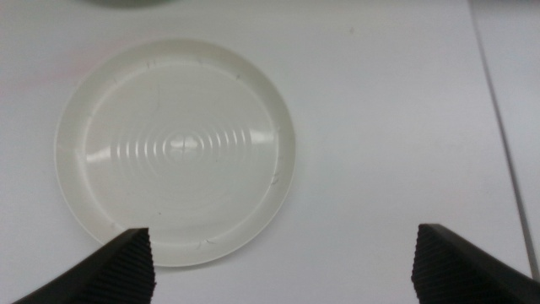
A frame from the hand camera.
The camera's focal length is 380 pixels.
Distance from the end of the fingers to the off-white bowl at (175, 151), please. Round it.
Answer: 0.21 meters.
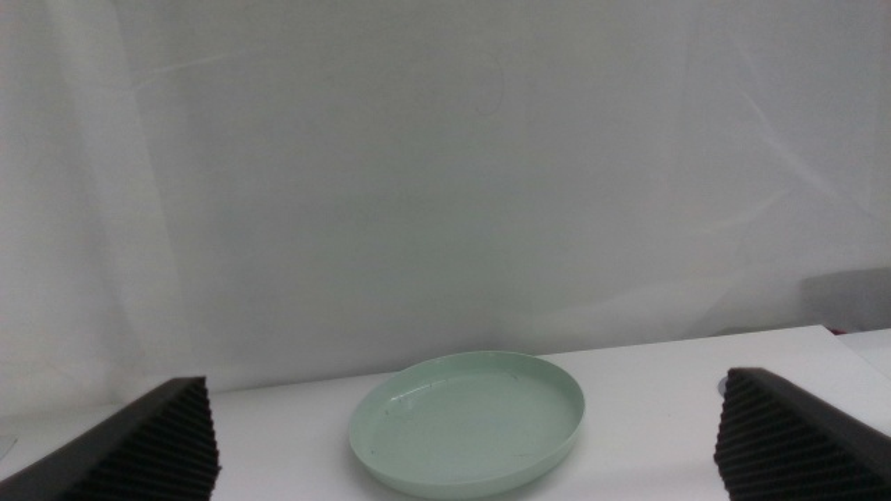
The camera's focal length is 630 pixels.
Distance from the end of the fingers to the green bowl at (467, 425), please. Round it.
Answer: 0.40 meters.
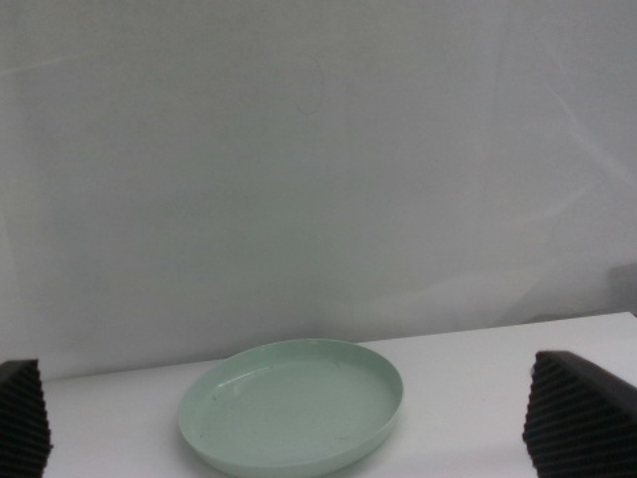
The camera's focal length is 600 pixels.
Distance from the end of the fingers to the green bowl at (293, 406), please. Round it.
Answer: 0.40 meters.
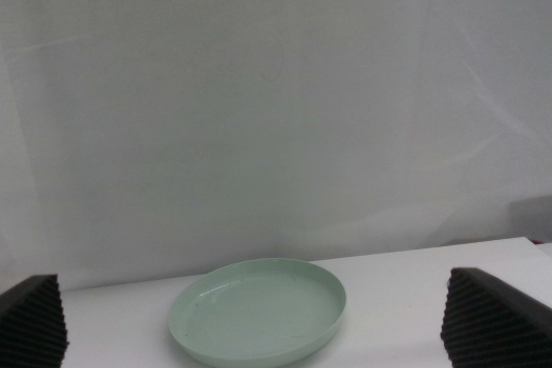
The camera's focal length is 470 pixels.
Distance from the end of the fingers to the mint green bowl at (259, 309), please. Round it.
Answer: 0.41 meters.
